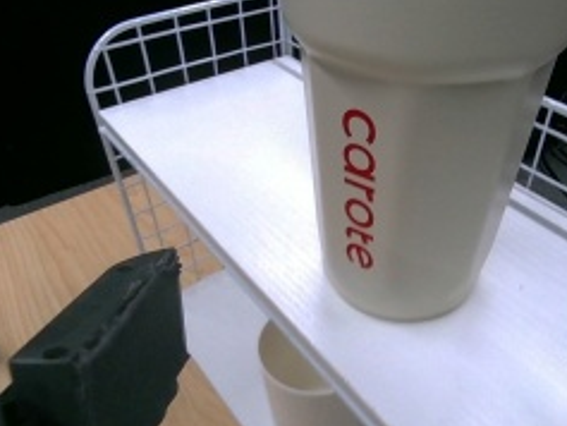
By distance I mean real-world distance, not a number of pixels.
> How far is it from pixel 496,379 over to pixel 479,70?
11.3cm
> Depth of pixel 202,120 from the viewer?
34.2cm
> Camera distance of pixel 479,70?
12.9cm
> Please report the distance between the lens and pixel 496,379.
18.0cm
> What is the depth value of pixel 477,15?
12.0cm
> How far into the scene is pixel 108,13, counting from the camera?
148.2cm
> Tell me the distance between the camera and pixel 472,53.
12.6cm
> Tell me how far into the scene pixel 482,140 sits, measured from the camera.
14.7cm
